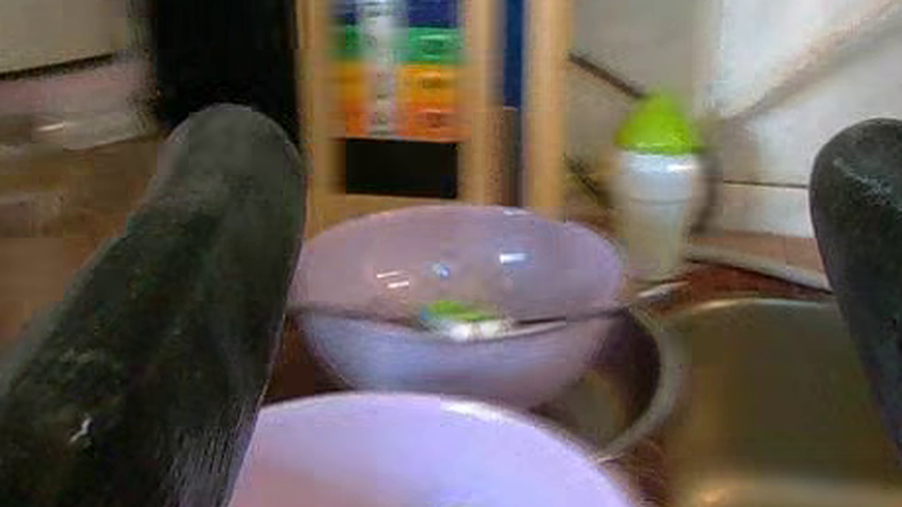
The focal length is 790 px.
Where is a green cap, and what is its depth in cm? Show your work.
Position in the image: (657, 128)
Opposite edges: (621, 123), (690, 123)
Span in the image = 690 - 621 = 69 px
Actual span ≈ 4.0 cm
Depth = focal length * actual span / span in the image = 790 * 4.0 / 69 = 45.8 cm
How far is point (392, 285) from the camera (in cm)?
37.4
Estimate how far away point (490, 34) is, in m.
0.394
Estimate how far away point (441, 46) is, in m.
0.398
